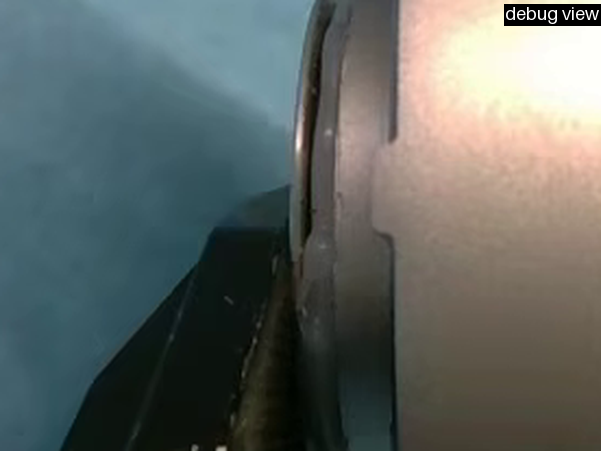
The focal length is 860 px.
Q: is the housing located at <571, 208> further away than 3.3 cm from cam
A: Yep
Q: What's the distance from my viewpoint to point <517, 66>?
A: I'd estimate 6.6 cm.
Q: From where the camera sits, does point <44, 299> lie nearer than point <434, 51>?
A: Nope
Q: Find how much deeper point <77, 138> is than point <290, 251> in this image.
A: Point <77, 138> sits 5.6 cm further back.
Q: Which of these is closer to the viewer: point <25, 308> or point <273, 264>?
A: Point <273, 264> is the nearer one.
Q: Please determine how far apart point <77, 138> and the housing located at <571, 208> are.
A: Close to 9.0 cm.
